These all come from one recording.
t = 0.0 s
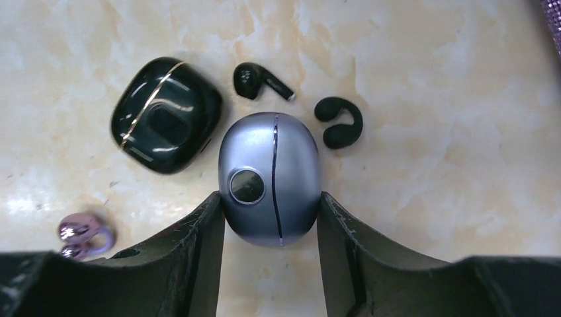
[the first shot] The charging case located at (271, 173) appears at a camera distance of 4.8 inches.
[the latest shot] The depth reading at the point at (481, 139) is 6.0 inches.
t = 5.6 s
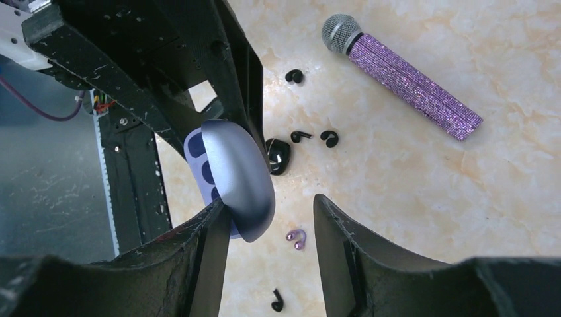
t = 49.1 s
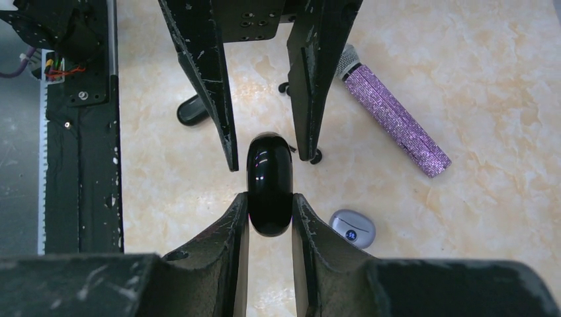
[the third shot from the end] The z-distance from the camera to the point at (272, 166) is 4.8 inches.
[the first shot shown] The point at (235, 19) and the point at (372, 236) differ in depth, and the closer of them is the point at (372, 236).
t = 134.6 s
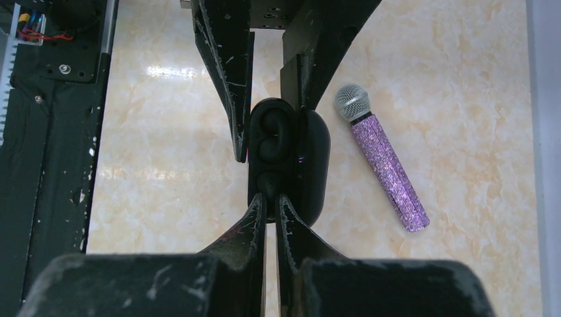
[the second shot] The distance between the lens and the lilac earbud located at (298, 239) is 16.7 inches.
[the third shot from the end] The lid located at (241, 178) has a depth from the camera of 5.0 inches.
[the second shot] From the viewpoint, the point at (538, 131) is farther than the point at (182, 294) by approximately 10.8 inches.
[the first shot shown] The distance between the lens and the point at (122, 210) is 6.3 inches.
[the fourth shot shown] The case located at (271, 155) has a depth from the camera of 5.4 inches.
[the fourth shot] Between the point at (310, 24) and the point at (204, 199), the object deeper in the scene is the point at (204, 199).
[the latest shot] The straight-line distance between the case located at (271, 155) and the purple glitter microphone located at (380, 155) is 12.4 inches.
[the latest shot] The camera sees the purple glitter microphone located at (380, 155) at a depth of 16.3 inches.
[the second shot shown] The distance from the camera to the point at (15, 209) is 24.1 inches.
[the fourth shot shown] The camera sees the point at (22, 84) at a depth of 15.2 inches.
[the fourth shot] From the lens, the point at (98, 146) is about 15.7 inches away.
